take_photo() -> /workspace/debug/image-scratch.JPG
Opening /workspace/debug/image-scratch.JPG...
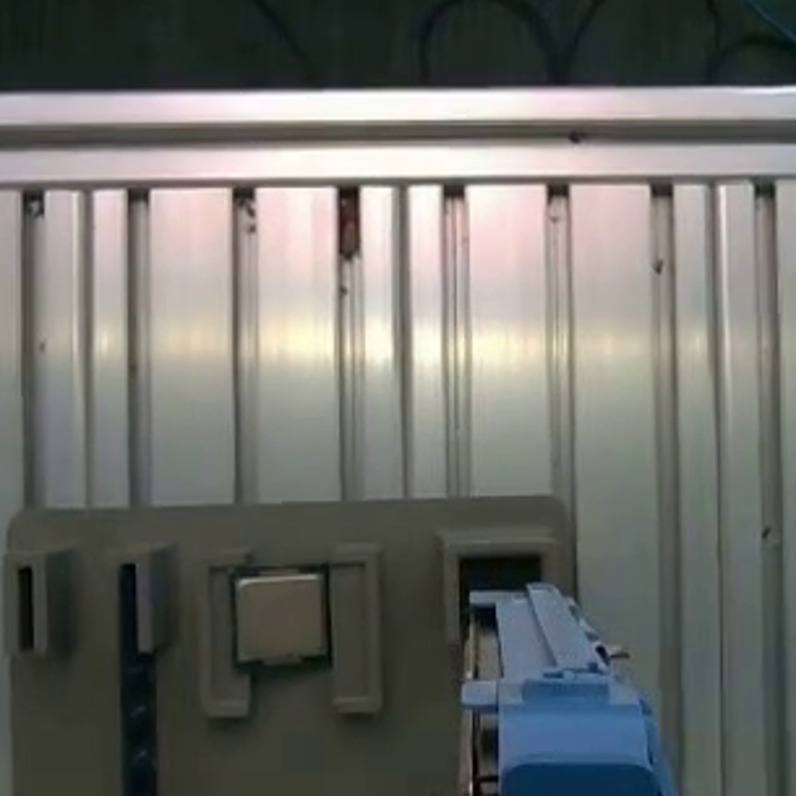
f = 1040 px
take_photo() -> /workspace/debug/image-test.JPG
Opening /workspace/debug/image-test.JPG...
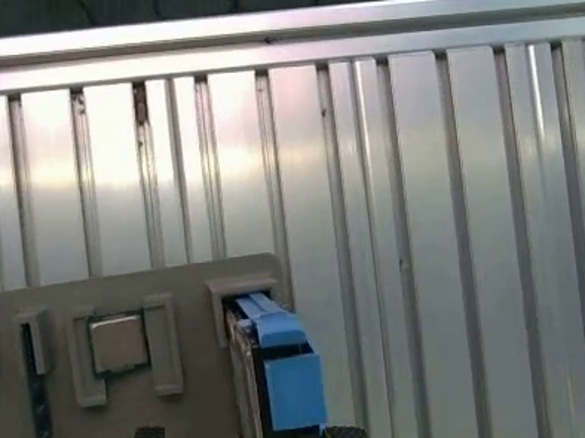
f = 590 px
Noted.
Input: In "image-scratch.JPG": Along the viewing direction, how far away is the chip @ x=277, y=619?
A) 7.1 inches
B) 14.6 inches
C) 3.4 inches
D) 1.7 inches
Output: B)
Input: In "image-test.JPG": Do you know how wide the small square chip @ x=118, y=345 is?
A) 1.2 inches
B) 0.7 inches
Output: A)
